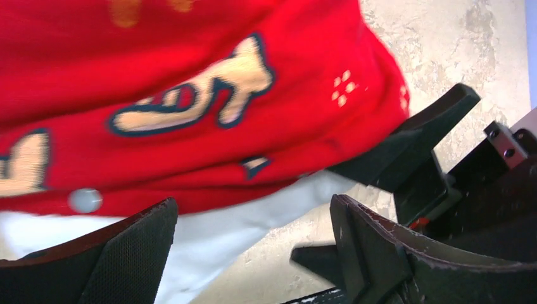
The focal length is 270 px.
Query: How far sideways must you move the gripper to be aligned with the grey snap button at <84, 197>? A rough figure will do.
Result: left: 10 cm
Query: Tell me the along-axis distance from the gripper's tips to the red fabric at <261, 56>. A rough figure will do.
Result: 7 cm
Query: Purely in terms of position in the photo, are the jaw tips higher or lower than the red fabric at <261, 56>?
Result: lower
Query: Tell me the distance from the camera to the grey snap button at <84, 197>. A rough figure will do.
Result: 15 cm
